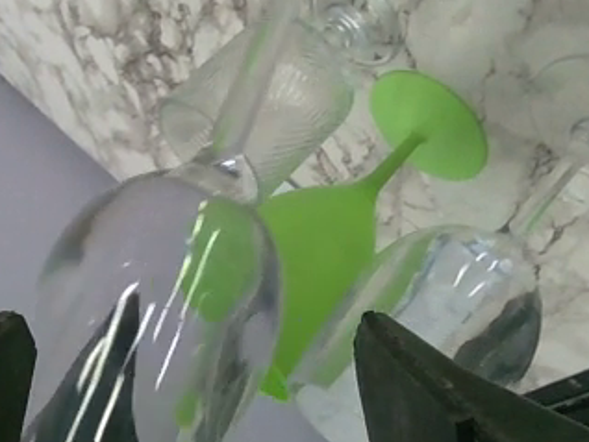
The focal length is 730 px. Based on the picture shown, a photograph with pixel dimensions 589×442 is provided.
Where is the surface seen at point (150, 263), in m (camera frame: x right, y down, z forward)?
(-0.036, 0.011, 0.179)

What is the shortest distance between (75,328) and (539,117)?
251 millimetres

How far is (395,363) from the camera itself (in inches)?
4.63

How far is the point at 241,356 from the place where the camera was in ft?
0.630

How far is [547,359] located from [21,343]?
43.4 centimetres

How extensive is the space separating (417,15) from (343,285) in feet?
0.441

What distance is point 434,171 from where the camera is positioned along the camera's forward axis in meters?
0.433

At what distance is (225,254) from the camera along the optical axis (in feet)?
0.601

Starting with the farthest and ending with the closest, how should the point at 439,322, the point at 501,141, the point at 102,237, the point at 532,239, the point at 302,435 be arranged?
1. the point at 302,435
2. the point at 532,239
3. the point at 501,141
4. the point at 439,322
5. the point at 102,237

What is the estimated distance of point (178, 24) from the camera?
0.521 metres

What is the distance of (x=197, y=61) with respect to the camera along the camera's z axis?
0.540m

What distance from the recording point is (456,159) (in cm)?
41.1

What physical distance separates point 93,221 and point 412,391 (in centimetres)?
10.8

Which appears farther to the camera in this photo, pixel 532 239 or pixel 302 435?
pixel 302 435

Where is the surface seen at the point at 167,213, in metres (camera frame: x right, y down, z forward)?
(-0.032, -0.002, 0.182)

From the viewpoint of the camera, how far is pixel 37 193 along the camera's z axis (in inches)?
36.92

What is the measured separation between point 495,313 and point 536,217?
0.455 feet

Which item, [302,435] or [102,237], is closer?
[102,237]

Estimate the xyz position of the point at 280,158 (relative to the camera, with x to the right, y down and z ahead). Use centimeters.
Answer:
(-0.7, -2.8, 33.1)

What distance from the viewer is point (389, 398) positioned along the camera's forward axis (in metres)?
0.121

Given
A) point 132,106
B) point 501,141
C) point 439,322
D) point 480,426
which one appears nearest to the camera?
point 480,426

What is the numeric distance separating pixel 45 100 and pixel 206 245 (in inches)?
30.43
